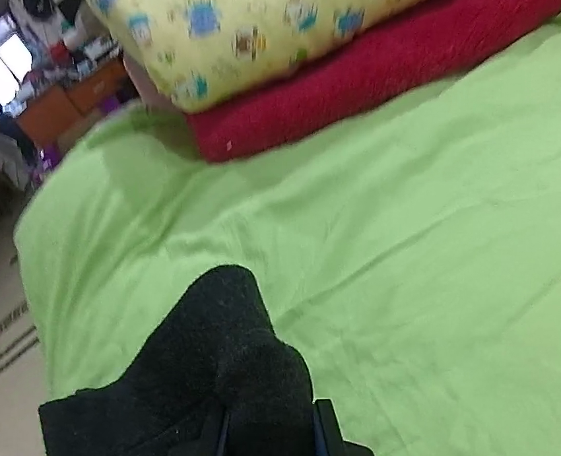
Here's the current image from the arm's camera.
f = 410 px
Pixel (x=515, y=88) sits thirty-one centimetres from the camera.
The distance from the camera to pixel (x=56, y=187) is forty-three centimetres.
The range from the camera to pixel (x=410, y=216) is twenty-seven centimetres.
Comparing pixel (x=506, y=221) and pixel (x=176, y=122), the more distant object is pixel (x=176, y=122).
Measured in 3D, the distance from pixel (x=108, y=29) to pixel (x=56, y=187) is twenty centimetres.
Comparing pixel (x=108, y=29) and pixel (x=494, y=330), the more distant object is pixel (x=108, y=29).
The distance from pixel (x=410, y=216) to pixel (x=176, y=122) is thirty-four centimetres.
